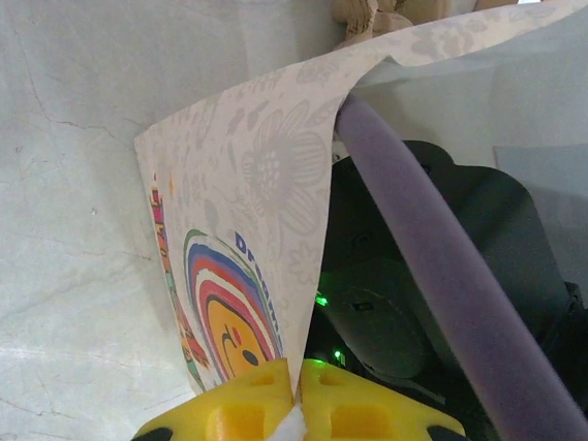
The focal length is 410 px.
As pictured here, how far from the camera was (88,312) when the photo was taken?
0.298 meters

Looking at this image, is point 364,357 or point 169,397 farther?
point 169,397

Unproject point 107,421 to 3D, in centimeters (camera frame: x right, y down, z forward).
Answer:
(-14.7, 15.9, 31.4)

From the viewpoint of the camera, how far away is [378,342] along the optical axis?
0.408 ft

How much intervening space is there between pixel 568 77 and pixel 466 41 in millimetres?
66

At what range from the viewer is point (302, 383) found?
3.02 inches

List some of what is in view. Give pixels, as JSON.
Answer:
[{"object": "purple cable", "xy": [435, 259]}]

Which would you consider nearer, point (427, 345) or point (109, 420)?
point (427, 345)

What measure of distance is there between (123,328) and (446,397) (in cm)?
26.2

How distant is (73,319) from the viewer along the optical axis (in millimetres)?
293

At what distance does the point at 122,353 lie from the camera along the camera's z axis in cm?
31.4

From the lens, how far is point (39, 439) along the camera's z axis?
0.949ft

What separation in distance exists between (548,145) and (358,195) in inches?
3.16

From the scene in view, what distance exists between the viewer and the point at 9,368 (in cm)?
27.5

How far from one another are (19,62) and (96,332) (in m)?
0.193

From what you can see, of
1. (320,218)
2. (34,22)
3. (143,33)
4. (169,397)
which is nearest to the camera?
(320,218)

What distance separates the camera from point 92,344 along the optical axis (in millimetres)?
302

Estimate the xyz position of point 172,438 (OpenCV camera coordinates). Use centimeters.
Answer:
(-1.8, 3.3, 5.9)
